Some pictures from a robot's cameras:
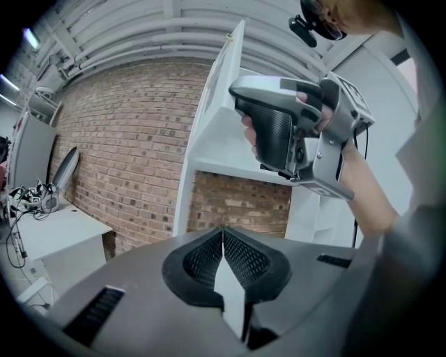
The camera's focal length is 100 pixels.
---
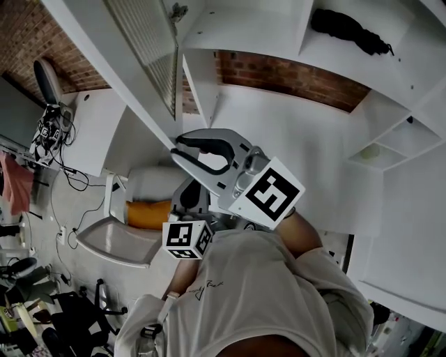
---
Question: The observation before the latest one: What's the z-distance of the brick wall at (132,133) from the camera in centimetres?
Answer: Looks like 62.4cm.

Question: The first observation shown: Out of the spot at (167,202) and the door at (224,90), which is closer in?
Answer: Should be the door at (224,90).

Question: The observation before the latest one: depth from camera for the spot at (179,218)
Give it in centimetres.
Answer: Maybe 37.8cm.

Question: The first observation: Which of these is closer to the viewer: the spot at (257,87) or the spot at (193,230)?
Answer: The spot at (257,87), it seems.

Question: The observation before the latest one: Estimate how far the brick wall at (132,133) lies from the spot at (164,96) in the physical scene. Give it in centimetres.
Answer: The distance is about 39.8cm.

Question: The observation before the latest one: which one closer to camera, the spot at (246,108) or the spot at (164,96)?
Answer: Looks like the spot at (246,108).

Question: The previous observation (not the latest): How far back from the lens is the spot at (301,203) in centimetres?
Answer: Roughly 57.2cm.

